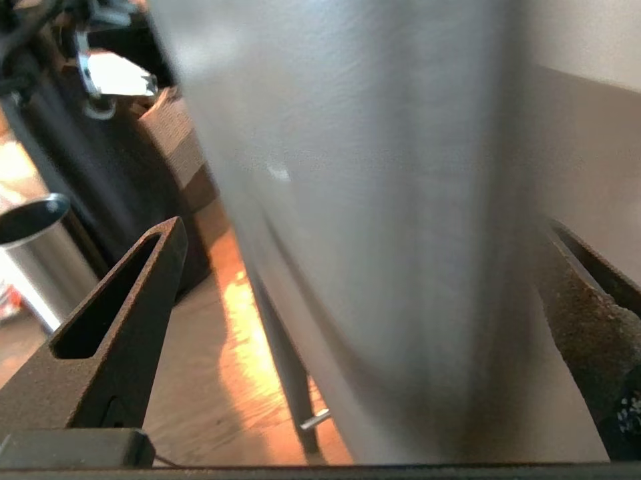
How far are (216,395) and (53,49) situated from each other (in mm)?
685

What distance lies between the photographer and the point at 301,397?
650 millimetres

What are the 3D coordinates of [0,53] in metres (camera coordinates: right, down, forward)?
(-0.283, -0.165, 0.382)

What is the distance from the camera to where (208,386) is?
899 millimetres

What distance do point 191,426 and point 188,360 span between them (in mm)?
160

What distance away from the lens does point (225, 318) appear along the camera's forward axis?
103.0cm

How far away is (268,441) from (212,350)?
0.268m

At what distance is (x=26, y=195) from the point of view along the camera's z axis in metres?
1.028

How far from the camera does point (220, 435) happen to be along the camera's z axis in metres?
0.810

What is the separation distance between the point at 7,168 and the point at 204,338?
25.44 inches

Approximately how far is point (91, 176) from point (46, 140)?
9.9 cm

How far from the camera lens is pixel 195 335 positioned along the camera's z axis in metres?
1.012

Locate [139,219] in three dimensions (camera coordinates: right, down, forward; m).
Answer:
(-0.396, -0.046, 0.944)

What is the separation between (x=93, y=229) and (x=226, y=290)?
0.334 metres

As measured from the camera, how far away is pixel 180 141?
131.6cm

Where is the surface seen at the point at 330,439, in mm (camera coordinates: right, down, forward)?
(18, 353, 763)

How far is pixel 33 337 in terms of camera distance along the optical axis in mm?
1066

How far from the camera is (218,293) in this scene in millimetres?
1098
